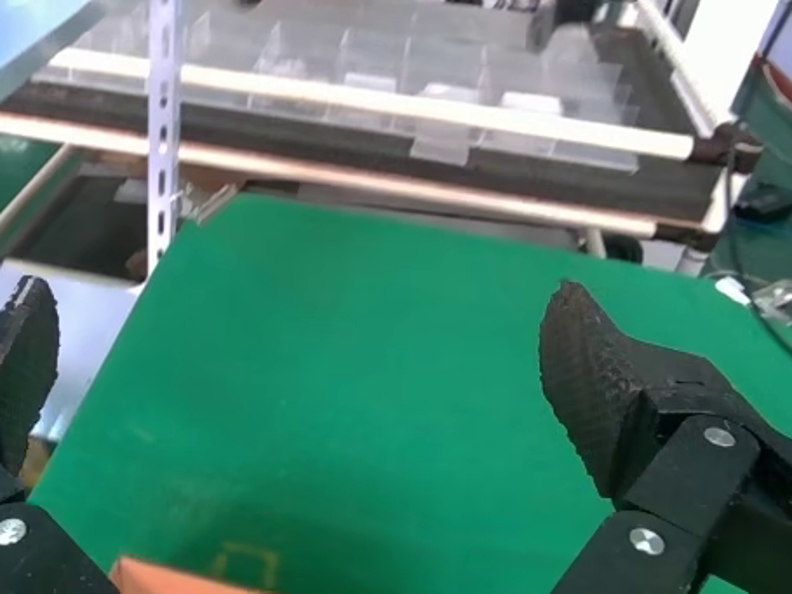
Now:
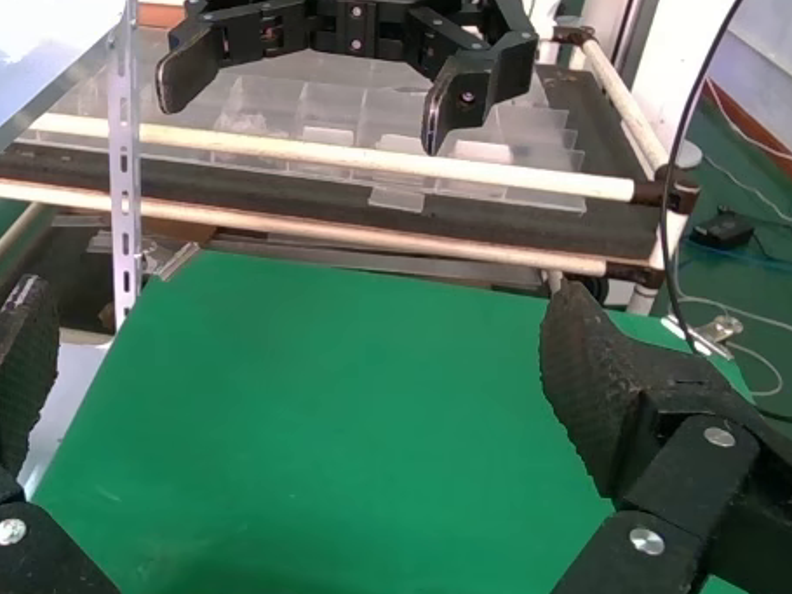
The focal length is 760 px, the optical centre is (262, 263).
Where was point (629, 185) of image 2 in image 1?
[687, 142]
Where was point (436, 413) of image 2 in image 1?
[480, 367]
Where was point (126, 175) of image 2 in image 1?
[165, 111]
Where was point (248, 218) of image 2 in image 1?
[283, 166]
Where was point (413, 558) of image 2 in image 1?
[456, 512]
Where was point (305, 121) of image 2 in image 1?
[346, 68]
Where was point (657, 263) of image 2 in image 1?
[710, 226]
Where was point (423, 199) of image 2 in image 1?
[467, 152]
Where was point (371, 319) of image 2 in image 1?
[413, 270]
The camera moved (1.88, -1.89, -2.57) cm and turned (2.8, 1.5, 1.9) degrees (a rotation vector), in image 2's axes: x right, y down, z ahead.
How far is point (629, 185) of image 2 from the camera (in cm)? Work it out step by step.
Same point in image 1: (687, 142)
Lens distortion: small
With the camera's turn undone = (687, 142) rotated by (-2.8, -1.5, -1.9) degrees = (655, 168)
Shift in x = 655 - 629 = 26 px
Pixels from centre = 655 - 262 = 393 px
Depth = (focal length × move right - pixels from centre × move ahead) / shift = (760 × 1.88 - 393 × (-2.57)) / 26 = (1428.8 - (-1010.01)) / 26 = 2438.81 / 26 = 93.8 cm
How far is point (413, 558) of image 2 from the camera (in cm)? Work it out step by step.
Same point in image 1: (456, 512)
Lens distortion: small
With the camera's turn undone = (456, 512) rotated by (-2.8, -1.5, -1.9) degrees = (447, 546)
Shift in x = 447 - 413 = 34 px
Pixels from centre = 447 - 262 = 185 px
Depth = (focal length × move right - pixels from centre × move ahead) / shift = (760 × 1.88 - 185 × (-2.57)) / 34 = (1428.8 - (-475.45)) / 34 = 1904.25 / 34 = 56.0 cm
